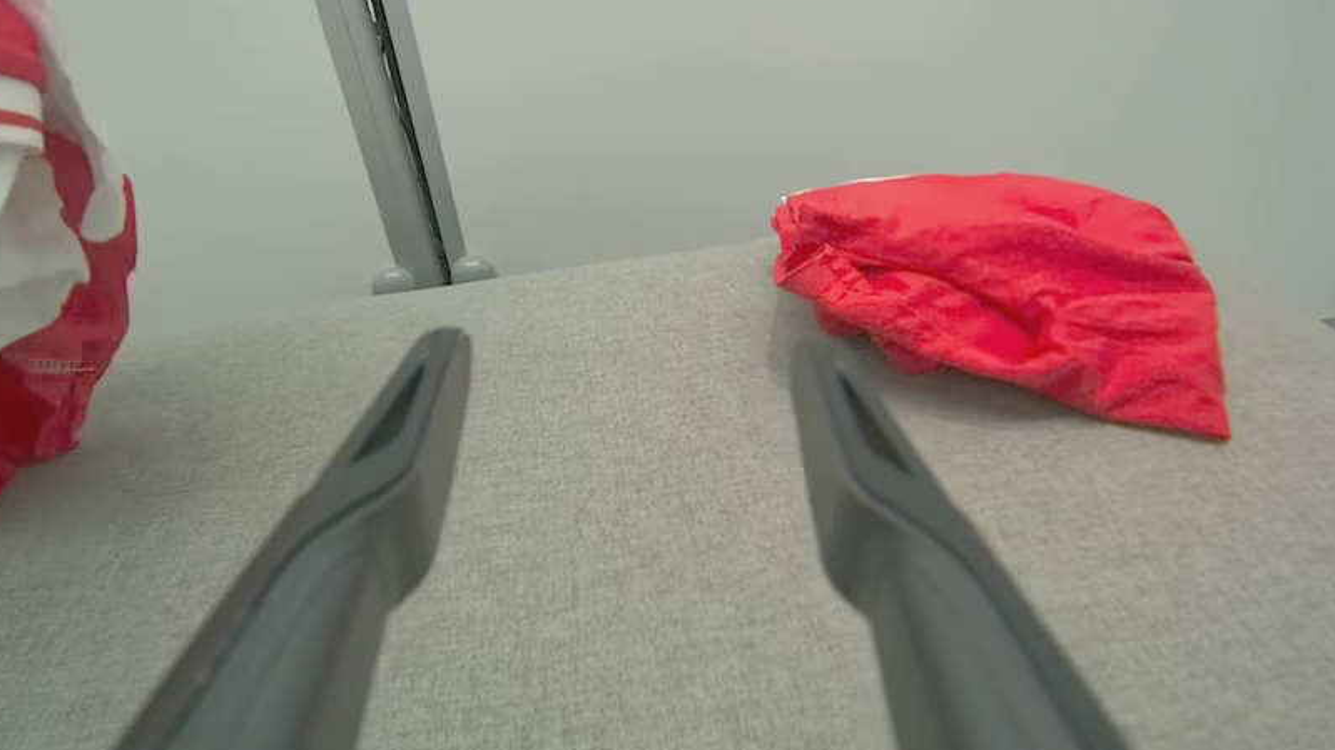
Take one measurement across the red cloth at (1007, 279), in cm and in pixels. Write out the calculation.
Real span ≈ 15.1 cm
Opposite edges: (774, 223), (1217, 331)
Apparent span = √((1217 − 774)² + (331 − 223)²) = 456 px
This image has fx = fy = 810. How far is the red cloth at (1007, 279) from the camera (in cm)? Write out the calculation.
Depth = focal length × real span / apparent span = 810 × 15.1 / 456 = 26.8 cm
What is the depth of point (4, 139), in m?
0.184
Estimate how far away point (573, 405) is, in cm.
30.1
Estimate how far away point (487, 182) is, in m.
0.671
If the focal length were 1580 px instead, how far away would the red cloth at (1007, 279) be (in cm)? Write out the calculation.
Depth = focal length × real span / apparent span = 1580 × 15.1 / 456 = 52.3 cm
